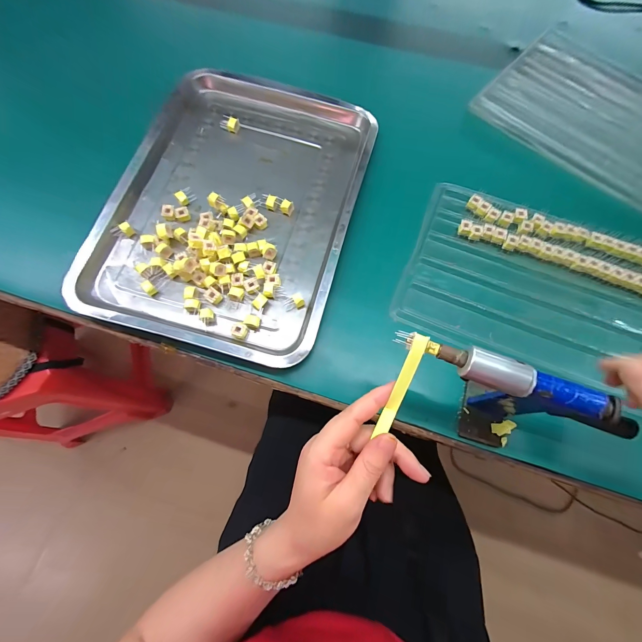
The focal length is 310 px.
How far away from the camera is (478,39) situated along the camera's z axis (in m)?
0.520

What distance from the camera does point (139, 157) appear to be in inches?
15.62

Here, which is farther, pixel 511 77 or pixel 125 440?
pixel 125 440

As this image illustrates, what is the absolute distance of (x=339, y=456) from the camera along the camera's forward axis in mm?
229

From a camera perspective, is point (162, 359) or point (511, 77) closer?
point (511, 77)

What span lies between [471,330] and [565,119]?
0.369 metres

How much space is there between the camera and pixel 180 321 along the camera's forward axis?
34.7cm

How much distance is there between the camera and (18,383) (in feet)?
2.006

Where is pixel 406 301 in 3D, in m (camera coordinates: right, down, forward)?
(0.100, -0.022, 0.357)

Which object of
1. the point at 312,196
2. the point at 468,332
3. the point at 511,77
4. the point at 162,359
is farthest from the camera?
the point at 162,359

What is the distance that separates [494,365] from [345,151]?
0.359 meters

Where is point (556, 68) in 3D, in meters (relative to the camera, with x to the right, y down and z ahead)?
(0.361, -0.386, 0.467)

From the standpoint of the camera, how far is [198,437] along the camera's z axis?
3.414ft

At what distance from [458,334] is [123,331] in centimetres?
38.5

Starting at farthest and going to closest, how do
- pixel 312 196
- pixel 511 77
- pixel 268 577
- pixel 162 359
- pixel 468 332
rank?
pixel 162 359, pixel 511 77, pixel 312 196, pixel 468 332, pixel 268 577

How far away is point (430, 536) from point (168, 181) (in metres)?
0.611

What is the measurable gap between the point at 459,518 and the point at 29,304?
0.676 m

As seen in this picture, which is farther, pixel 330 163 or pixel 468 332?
pixel 330 163

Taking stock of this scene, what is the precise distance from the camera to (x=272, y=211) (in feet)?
1.319

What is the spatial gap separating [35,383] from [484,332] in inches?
32.19

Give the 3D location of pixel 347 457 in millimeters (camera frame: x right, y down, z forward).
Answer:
(21, 106, 238)

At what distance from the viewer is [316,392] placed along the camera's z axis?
33.0 cm

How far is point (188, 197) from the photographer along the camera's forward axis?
39.4 centimetres
